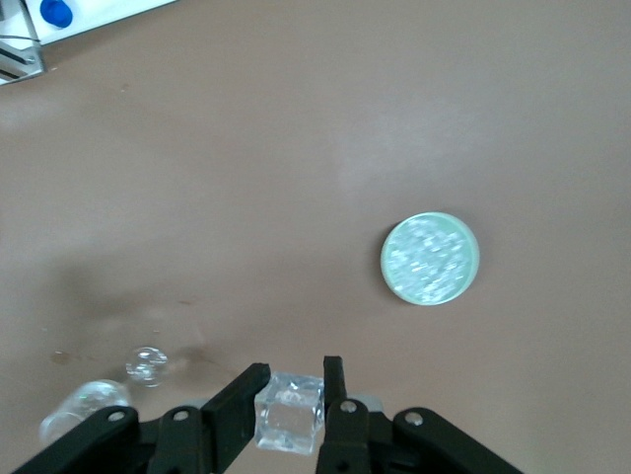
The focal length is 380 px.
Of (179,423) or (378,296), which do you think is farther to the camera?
(378,296)

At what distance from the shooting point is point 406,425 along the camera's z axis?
106mm

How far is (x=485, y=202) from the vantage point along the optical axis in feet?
1.926

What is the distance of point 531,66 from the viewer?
1.848 ft

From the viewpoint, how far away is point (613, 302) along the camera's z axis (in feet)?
1.939

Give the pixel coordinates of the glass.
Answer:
(146, 363)

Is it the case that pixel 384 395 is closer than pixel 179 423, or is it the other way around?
pixel 179 423

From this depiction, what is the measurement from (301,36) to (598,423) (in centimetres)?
77.4

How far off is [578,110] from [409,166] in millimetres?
262

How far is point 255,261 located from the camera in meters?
0.615

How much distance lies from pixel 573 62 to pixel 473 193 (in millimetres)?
236

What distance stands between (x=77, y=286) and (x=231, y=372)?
297mm

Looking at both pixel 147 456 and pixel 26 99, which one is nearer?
pixel 147 456

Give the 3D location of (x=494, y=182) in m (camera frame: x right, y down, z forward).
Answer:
(0.271, -0.086, 0.583)

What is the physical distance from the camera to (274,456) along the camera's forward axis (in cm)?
65.0

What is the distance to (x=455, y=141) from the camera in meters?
0.580

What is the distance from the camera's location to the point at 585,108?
0.565m

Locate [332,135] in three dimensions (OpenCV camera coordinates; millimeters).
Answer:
(23, -158, 589)
